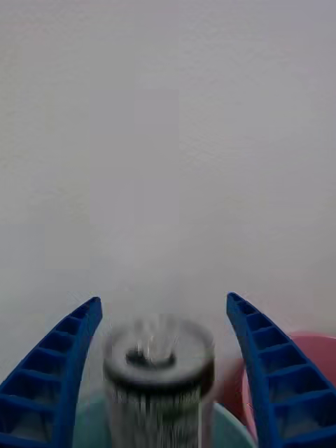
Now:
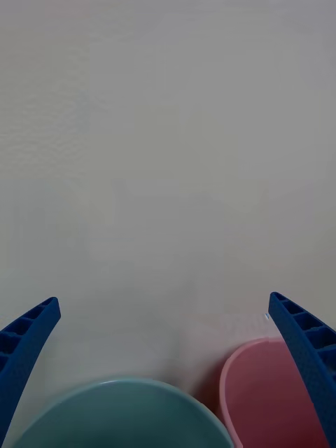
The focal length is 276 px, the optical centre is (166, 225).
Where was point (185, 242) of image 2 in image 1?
[192, 242]
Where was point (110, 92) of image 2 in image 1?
[93, 92]
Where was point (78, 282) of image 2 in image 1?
[84, 293]
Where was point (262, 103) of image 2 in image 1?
[264, 84]
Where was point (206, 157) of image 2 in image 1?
[206, 151]
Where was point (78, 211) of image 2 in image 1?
[75, 221]
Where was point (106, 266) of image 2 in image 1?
[111, 274]
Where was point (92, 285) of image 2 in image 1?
[99, 295]
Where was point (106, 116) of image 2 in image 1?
[93, 119]
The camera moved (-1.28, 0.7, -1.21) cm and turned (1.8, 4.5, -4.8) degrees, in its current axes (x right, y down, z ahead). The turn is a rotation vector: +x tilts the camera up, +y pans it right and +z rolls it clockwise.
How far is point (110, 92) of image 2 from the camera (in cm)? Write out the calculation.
Same point in image 1: (93, 92)
Lens distortion: small
Without the rotation = (93, 92) rotated by (-1.8, -4.5, 4.8) degrees = (82, 93)
Parallax in x = 82 - 110 = -28 px
Pixels from centre = 82 - 166 = -84 px
Depth = (focal length × move right - pixels from centre × move ahead) / parallax = (276 × (-1.28) - (-84) × (-1.21)) / (-28) = (-353.28 - 101.64) / (-28) = -454.92 / (-28) = 16.2 cm
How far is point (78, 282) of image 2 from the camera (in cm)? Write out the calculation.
Same point in image 1: (84, 293)
Lens distortion: small
Without the rotation = (84, 293) rotated by (-1.8, -4.5, 4.8) degrees = (53, 296)
Parallax in x = 53 - 78 = -25 px
Pixels from centre = 53 - 166 = -113 px
Depth = (focal length × move right - pixels from centre × move ahead) / parallax = (276 × (-1.28) - (-113) × (-1.21)) / (-25) = (-353.28 - 136.73) / (-25) = -490.01 / (-25) = 19.6 cm
